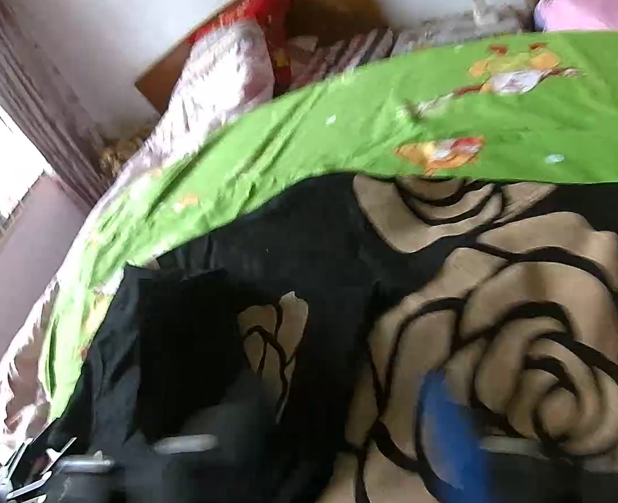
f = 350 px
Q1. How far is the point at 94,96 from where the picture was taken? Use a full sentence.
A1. The range from the camera to the point at 94,96 is 1.949 meters.

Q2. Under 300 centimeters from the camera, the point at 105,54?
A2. Yes

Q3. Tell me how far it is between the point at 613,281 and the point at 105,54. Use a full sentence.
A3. In the real scene, the point at 613,281 and the point at 105,54 are separated by 2.477 meters, point to point.

